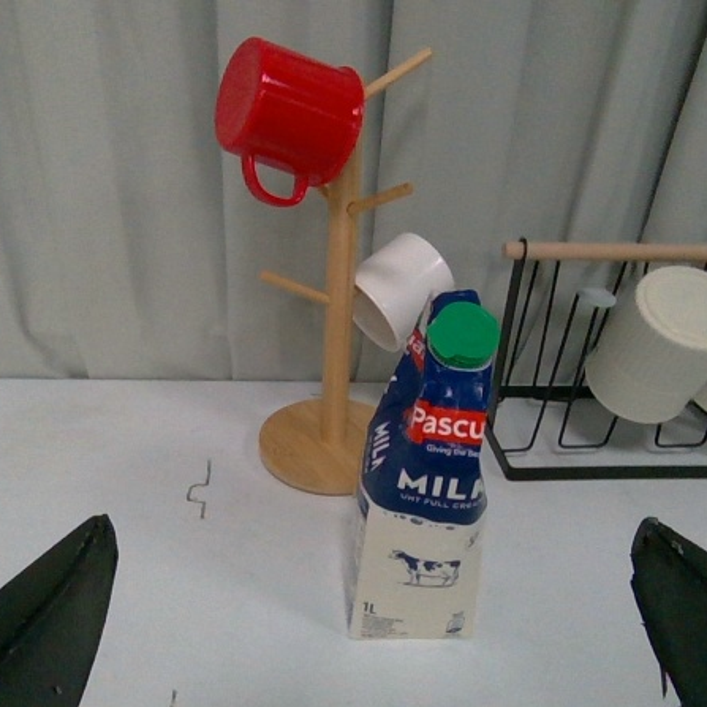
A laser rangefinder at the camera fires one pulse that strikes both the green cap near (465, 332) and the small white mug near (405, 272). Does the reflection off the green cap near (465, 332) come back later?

no

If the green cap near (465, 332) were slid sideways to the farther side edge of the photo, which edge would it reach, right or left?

left

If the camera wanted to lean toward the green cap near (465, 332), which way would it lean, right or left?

right

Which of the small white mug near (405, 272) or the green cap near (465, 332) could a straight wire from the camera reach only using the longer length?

the small white mug

